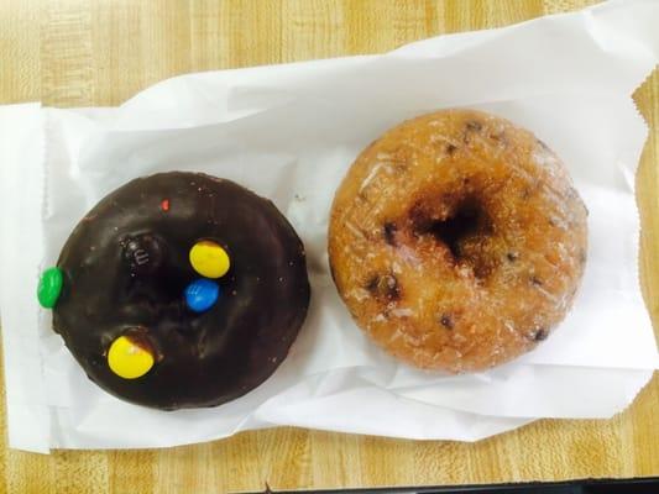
What's the glazed donut seen at (179, 290)'s width?
a) 36.0 centimeters
b) 8.2 centimeters
c) 17.2 centimeters
Answer: b
Grasp planning: width of the candy-coated chocolate piece seen at (130, 357)?
Answer: 1.4 centimeters.
check: width of the golden brown crust < 20 centimeters?
a) No
b) Yes
Answer: b
